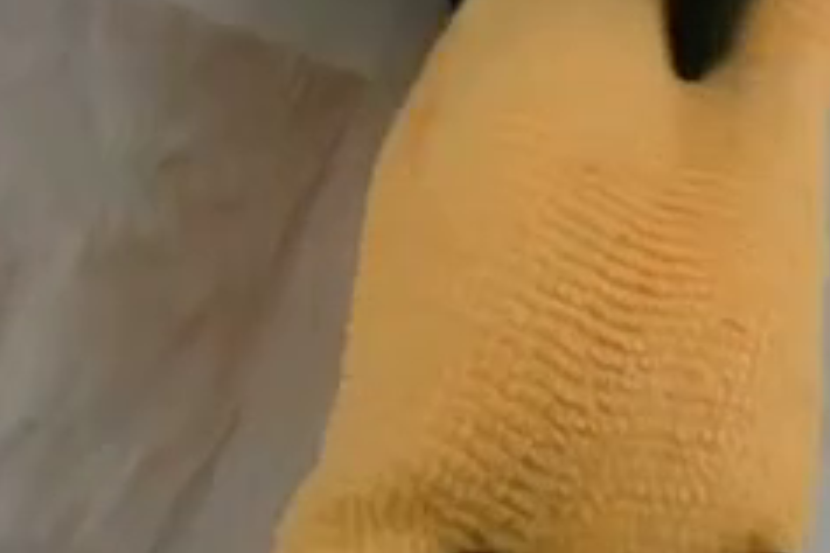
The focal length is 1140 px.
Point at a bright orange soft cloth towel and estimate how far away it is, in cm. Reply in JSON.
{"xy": [576, 421], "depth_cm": 10.8}
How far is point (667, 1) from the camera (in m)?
0.12
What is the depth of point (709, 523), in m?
0.11
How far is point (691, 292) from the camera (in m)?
0.11
